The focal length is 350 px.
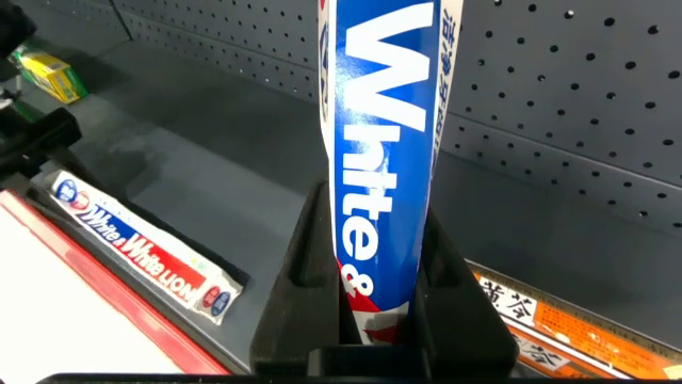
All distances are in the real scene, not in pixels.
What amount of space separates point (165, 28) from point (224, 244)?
1.199 ft

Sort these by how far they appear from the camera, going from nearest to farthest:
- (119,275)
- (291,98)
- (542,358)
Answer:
(542,358), (119,275), (291,98)

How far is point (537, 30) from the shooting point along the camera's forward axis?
0.809 feet

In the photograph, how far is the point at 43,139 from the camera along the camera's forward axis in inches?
12.60

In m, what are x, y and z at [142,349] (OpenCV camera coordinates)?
(-0.172, 0.136, 0.299)

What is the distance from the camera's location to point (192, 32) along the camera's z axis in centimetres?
47.2

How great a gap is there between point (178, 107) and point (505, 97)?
1.251 feet

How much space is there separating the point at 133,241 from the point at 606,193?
40.1cm

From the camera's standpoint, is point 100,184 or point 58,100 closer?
point 100,184

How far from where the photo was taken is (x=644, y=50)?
8.74 inches

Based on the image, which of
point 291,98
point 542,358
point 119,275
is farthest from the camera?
point 291,98

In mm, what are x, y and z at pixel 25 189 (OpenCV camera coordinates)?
(-300, -3, 328)

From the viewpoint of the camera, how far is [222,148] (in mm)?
393

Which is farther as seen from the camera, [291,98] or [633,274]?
[291,98]

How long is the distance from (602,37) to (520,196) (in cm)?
14.5

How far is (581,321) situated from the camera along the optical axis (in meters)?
0.205

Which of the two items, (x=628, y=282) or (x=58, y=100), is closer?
(x=628, y=282)

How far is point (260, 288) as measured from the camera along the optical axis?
28.8 cm

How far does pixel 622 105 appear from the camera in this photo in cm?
24.9

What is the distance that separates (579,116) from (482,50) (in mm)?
91

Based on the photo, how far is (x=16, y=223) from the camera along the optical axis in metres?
0.392

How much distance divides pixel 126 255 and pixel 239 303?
0.096m

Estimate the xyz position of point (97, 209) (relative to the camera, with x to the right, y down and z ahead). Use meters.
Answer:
(-0.215, 0.015, 0.305)
